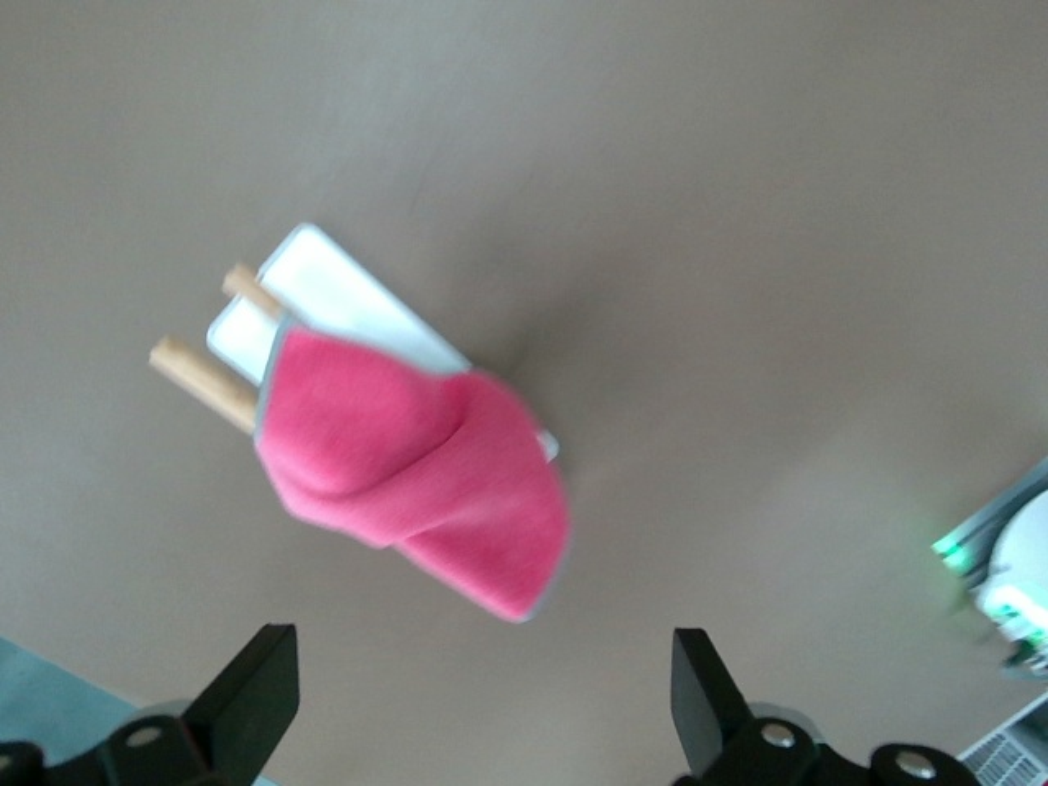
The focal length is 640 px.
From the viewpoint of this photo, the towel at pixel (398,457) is 33.1 centimetres away.
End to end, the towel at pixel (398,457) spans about 19.4 centimetres.
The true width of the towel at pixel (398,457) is 10.9 centimetres.
